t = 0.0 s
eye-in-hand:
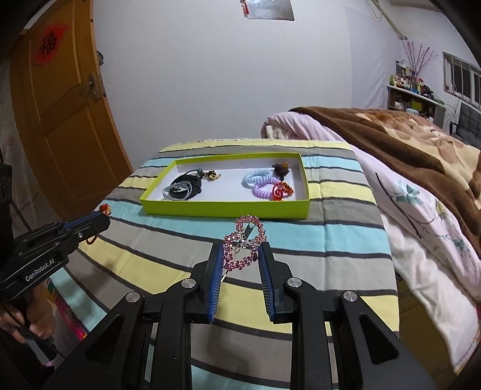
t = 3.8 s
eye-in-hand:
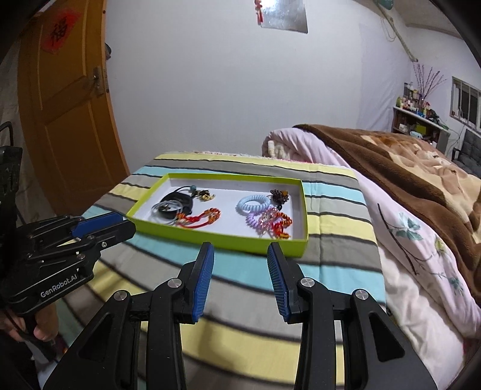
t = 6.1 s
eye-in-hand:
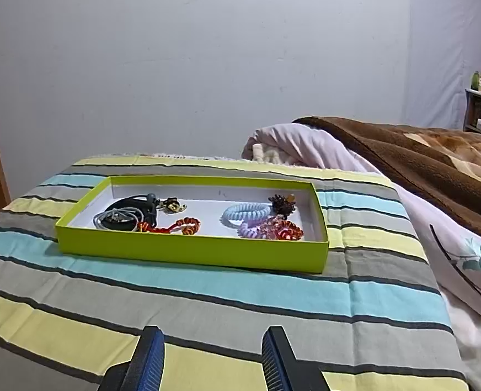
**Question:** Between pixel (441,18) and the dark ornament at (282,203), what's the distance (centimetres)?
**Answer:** 212.3 cm.

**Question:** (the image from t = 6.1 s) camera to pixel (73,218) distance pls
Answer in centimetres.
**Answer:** 35.7 cm.

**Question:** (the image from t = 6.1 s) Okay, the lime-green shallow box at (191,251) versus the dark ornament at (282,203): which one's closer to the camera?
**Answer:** The lime-green shallow box.

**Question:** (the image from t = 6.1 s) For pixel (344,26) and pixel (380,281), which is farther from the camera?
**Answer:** Pixel (344,26).

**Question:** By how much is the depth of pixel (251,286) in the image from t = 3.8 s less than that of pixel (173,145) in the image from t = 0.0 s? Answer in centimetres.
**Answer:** 39.2 cm.

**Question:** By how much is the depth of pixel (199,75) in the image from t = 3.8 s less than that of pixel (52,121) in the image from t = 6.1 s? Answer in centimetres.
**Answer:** 22.2 cm.

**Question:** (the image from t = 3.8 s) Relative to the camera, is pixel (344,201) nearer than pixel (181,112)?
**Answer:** Yep.

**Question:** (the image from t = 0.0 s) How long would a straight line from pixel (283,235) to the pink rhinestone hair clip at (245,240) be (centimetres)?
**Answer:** 12.0 cm.

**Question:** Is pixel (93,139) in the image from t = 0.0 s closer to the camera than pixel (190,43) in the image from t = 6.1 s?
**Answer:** Yep.

